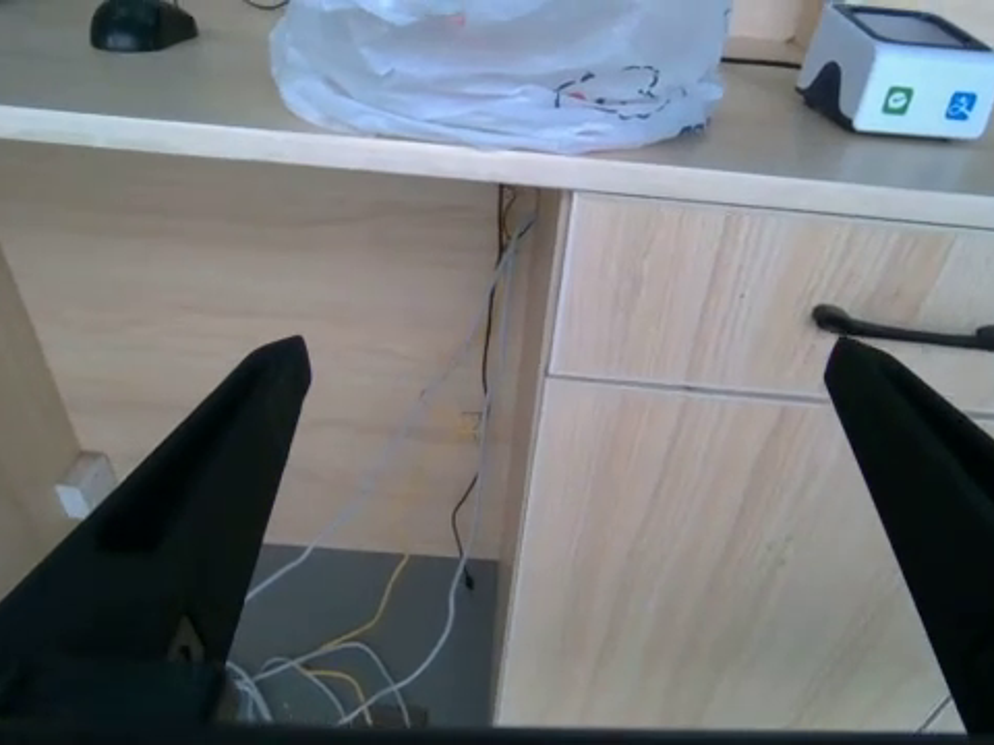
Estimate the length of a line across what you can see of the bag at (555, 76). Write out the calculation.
Actual span ≈ 25.0 cm
Opposite edges: (274, 76), (715, 76)
Span in the image = 715 - 274 = 441 px
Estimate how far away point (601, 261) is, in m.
0.393
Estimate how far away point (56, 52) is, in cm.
45.7
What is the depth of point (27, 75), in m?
0.411
